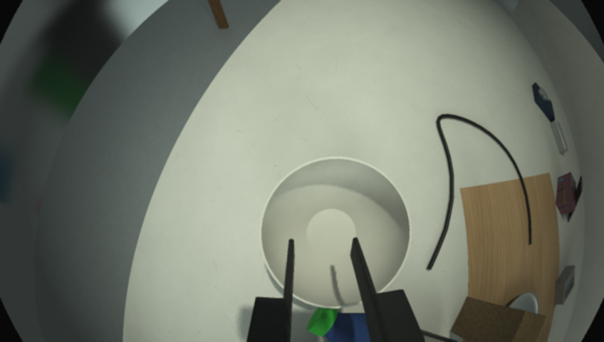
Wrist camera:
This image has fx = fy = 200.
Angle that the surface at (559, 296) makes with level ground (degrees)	90
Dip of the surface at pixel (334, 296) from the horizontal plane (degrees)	78
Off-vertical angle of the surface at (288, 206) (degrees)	34
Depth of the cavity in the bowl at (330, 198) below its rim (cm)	5.8
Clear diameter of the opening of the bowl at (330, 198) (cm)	11.2
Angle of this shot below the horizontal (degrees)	71
